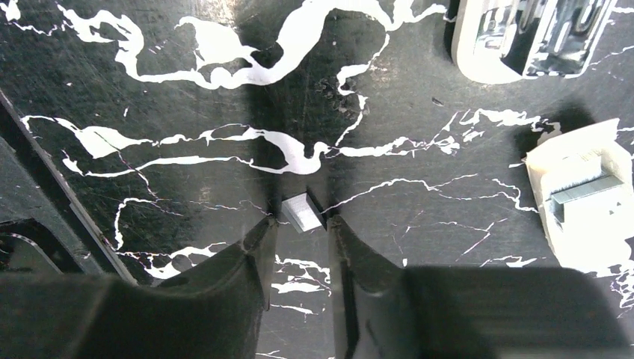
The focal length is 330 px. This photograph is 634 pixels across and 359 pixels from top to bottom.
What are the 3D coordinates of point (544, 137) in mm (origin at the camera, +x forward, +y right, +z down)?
(125, 89, -17)

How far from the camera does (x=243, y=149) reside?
0.418ft

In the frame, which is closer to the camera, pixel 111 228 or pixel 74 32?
pixel 74 32

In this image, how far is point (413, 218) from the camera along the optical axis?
0.152 metres

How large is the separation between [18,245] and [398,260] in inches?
7.42

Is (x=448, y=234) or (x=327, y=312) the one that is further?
(x=327, y=312)

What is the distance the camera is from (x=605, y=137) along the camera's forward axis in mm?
115

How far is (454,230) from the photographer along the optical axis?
0.157m

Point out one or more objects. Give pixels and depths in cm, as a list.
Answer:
- staples [301,211]: 14.5 cm
- worktop [419,247]: 16.4 cm

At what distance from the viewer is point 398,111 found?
118 mm

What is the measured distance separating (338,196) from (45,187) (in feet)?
0.423

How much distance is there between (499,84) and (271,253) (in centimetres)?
11.4

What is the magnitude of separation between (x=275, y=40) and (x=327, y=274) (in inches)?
4.79

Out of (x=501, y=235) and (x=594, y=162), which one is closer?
(x=594, y=162)

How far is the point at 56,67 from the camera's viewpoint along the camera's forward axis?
107 millimetres

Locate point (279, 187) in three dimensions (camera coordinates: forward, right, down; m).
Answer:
(0.139, -0.016, 0.002)

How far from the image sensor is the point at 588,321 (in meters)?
0.031

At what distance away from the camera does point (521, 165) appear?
13.3 cm
